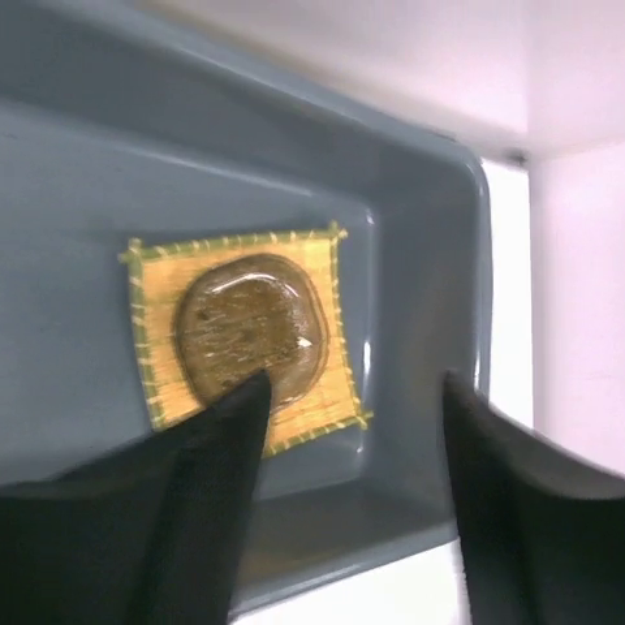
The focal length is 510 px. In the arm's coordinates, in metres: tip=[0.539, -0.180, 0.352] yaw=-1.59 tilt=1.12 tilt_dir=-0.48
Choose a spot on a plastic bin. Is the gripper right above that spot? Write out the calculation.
Plastic bin: pixel (111, 126)
Going straight down, the gripper lands at: (74, 354)
Error right in the image: about 0.017 m
Error up in the image: about 0.182 m
Image right, in the arm's axes = (cos(yaw), sin(yaw)) = (cos(-1.59), sin(-1.59)) = (-0.019, -1.000)
Image up, in the arm's axes = (-sin(yaw), cos(yaw)) = (1.000, -0.019)
Move = error right * image right + error up * image up = 0.017 * (-0.019, -1.000) + 0.182 * (1.000, -0.019) = (0.182, -0.020) m
Target = tip + move = (0.539, -0.180) + (0.182, -0.020) = (0.721, -0.200) m
Distance to move = sqrt(0.182^2 + (-0.020)^2) = 0.183 m
Lined up (within 0.02 m)? 0.183 >= 0.02, so no
